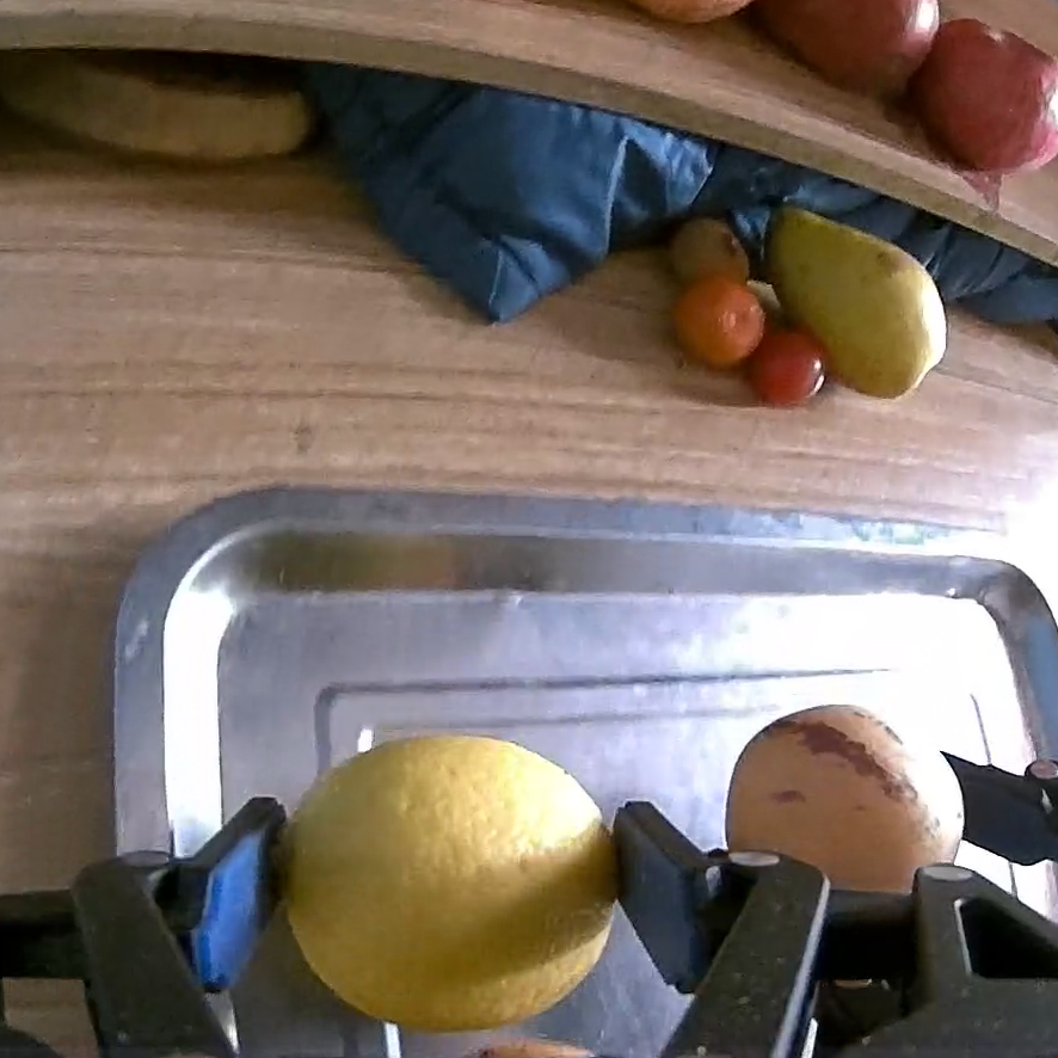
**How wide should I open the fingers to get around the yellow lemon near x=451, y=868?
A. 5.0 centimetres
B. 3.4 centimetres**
A.

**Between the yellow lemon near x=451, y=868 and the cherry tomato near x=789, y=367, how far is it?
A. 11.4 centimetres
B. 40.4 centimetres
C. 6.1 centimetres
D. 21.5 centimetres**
D.

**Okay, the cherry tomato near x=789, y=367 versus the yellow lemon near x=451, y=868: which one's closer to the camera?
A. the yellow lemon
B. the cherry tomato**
A.

